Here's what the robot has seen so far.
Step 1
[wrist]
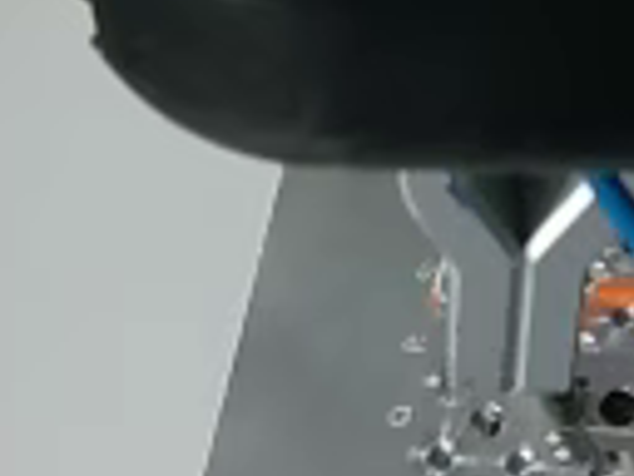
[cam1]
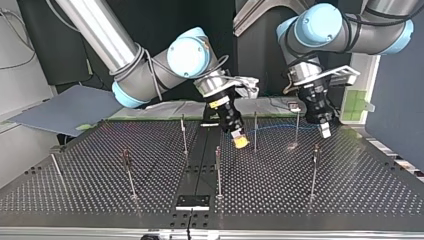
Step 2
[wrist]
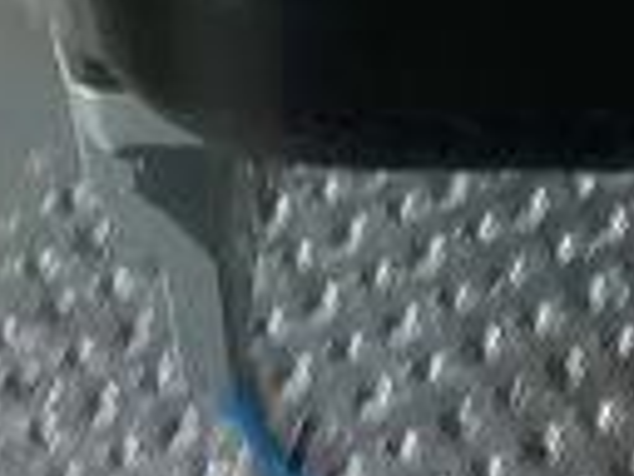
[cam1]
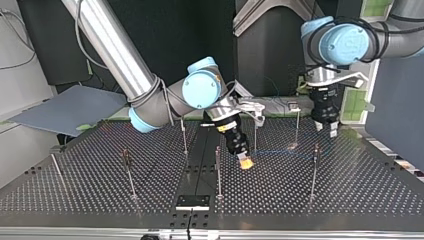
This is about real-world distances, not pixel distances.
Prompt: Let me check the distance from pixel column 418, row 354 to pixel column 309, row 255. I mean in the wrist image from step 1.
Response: 45 mm

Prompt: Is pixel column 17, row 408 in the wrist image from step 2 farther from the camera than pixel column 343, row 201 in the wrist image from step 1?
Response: no

